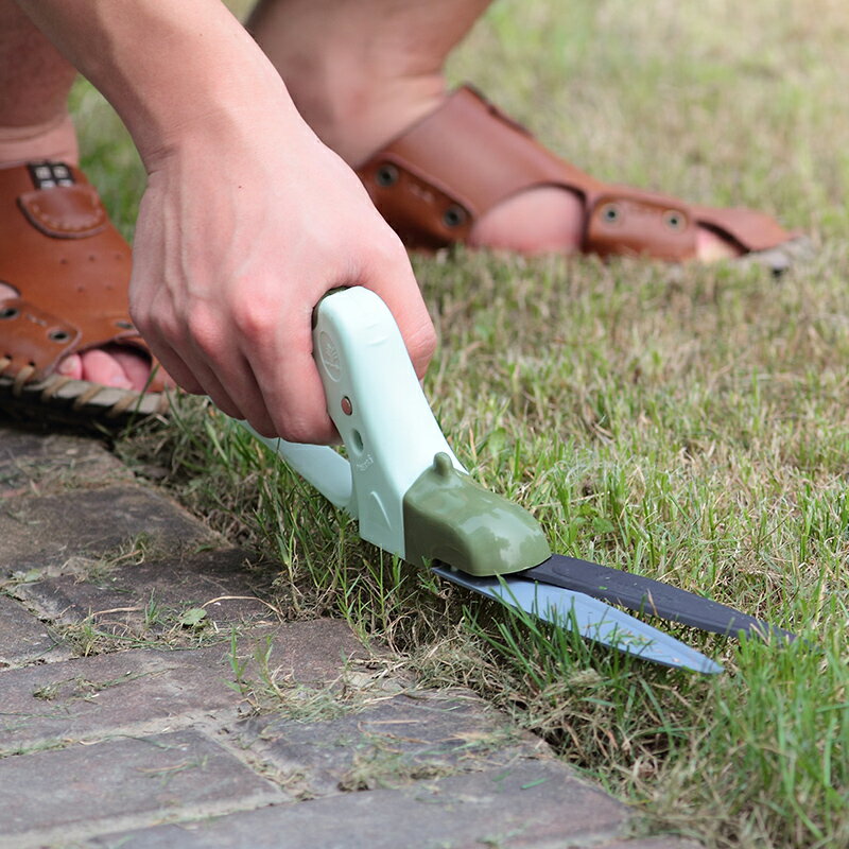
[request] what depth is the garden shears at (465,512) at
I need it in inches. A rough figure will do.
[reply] 38 in
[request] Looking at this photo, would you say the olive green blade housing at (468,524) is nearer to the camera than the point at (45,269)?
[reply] yes
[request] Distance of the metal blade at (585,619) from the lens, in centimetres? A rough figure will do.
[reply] 92 cm
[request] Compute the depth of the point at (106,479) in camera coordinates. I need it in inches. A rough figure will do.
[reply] 48 in
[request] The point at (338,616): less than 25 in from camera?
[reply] no
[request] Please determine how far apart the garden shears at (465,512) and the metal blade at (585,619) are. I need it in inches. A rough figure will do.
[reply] 3 in
